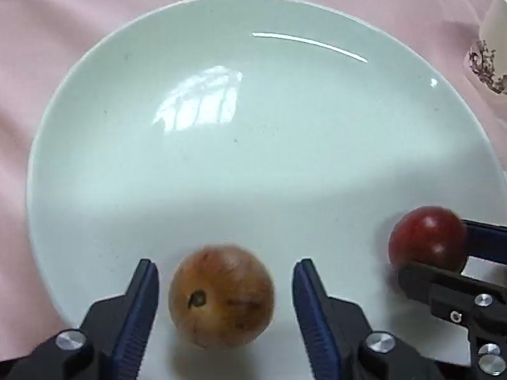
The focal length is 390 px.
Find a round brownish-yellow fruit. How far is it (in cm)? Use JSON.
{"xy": [222, 297], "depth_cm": 13.3}
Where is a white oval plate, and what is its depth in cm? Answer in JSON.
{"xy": [271, 126], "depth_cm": 22.1}
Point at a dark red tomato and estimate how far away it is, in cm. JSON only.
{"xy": [428, 234], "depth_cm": 15.9}
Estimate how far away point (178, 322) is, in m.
0.140
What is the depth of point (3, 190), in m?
0.181
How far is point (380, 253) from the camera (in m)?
0.187
